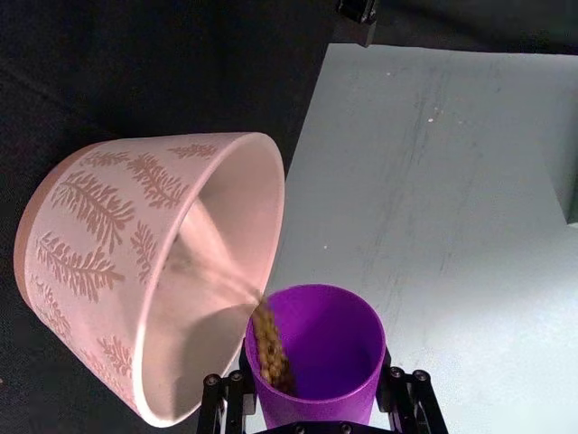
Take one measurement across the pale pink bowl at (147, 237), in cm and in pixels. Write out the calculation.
Real size ≈ 10.2 cm
Edges: (93, 372), (192, 135)
Size in pixels = sqrt((192 - 93)^2 + (372 - 135)^2) = 257 px
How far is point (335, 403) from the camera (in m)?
0.123
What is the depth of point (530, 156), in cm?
70.2
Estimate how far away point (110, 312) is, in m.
0.117
